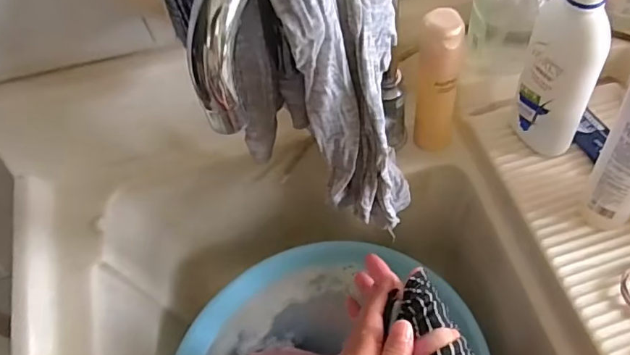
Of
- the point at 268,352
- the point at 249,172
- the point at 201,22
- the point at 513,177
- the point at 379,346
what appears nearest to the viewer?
the point at 201,22

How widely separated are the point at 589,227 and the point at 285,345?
35.4 cm

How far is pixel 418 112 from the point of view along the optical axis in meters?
0.55

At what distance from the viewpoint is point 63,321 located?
514mm

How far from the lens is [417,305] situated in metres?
0.36

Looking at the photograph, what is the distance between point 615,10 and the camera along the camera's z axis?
0.56 metres

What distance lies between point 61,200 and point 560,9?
0.53 meters

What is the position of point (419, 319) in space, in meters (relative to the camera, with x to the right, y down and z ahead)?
(0.076, 0.102, 0.352)

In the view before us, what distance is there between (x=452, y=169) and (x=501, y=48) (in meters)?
0.14

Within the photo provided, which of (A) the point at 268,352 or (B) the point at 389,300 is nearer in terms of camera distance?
(B) the point at 389,300

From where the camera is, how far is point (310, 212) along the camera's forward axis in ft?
2.27

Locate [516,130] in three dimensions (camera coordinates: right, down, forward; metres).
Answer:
(0.220, -0.052, 0.531)

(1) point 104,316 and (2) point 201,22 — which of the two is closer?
(2) point 201,22

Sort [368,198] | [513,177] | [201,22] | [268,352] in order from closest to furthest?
[201,22] → [368,198] → [513,177] → [268,352]

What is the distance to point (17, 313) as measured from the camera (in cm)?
51.1

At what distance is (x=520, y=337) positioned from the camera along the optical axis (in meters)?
0.51

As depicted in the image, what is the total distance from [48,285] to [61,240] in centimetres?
4.8

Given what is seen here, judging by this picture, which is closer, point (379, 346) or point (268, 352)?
point (379, 346)

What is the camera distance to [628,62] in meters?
0.57

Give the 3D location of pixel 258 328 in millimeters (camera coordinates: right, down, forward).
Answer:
(-63, 177, 601)

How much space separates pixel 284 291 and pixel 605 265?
363 mm

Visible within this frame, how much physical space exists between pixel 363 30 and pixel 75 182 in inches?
16.31

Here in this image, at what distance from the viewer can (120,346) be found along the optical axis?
540 millimetres
